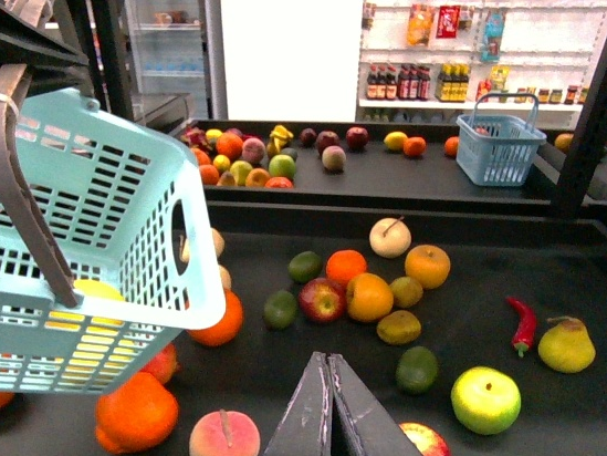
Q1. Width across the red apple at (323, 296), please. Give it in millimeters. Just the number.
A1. 86

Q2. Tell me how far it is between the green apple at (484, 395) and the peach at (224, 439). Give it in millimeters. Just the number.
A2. 341

